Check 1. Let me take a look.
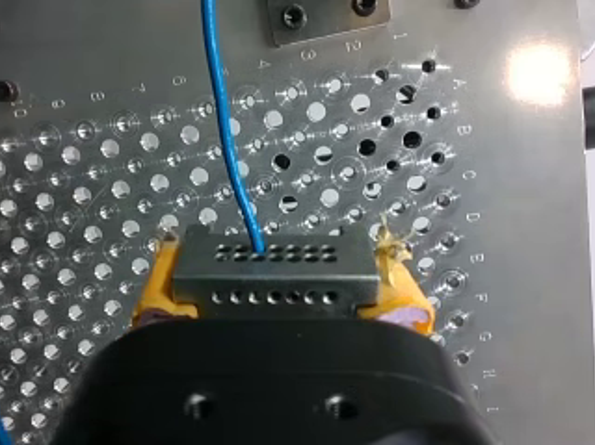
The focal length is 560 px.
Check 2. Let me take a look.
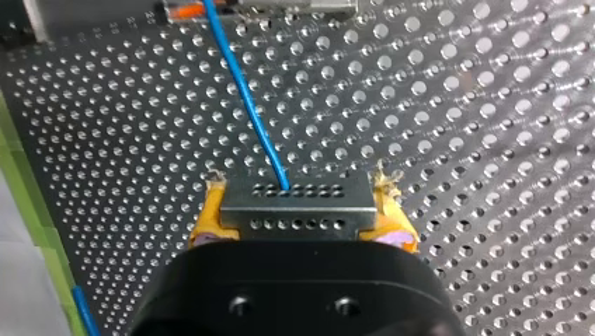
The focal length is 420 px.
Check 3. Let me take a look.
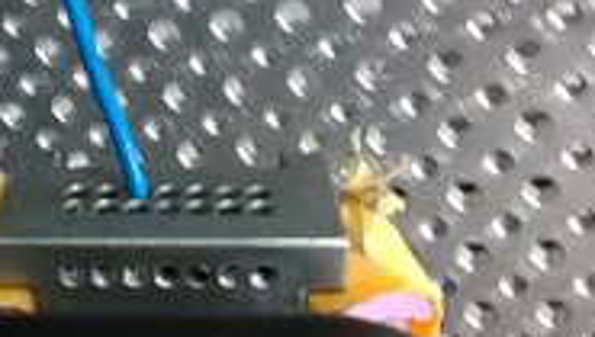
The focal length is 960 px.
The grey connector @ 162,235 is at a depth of 115 millimetres.
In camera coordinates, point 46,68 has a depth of 299 millimetres.
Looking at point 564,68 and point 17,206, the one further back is point 564,68.
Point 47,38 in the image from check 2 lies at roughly 388 millimetres from the camera.
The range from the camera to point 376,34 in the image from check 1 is 244 millimetres.
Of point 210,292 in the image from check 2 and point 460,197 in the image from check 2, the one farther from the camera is point 460,197 in the image from check 2.
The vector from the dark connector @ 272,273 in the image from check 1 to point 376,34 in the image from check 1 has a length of 163 millimetres.
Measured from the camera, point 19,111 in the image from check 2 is 438 millimetres away.
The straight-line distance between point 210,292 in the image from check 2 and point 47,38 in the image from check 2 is 406 millimetres.
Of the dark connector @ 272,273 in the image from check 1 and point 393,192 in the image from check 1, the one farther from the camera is point 393,192 in the image from check 1.
